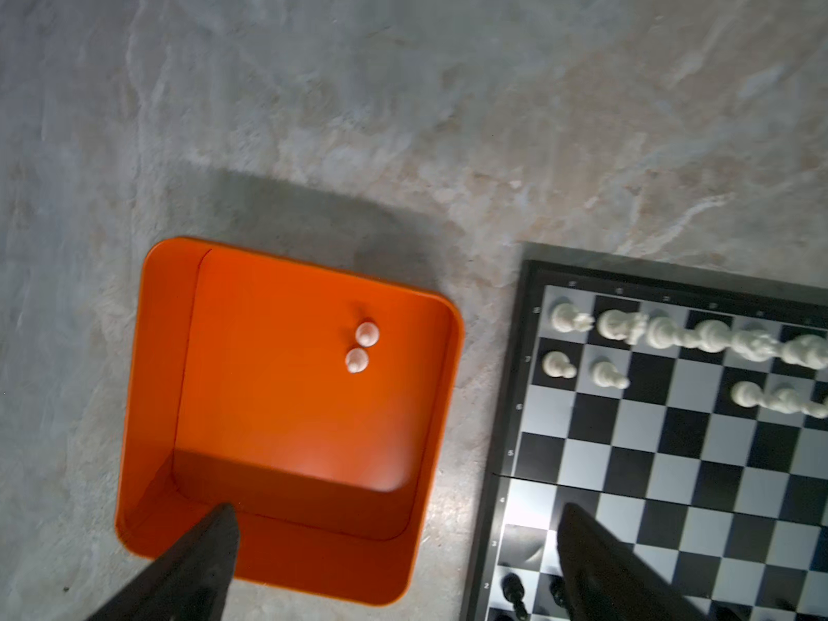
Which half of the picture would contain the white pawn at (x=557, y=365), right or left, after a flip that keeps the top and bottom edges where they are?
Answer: left
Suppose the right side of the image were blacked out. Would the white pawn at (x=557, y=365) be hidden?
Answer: yes
